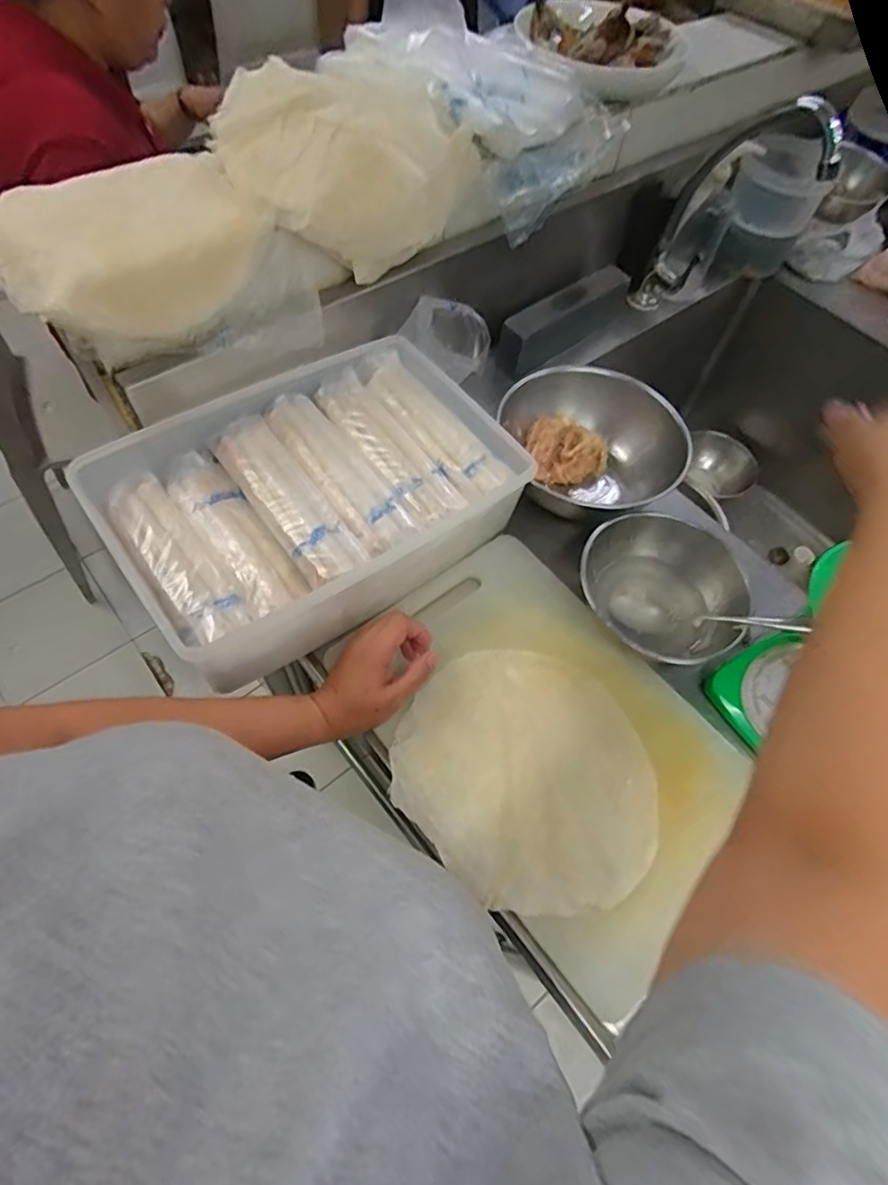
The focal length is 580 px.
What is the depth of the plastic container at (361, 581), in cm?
59.8
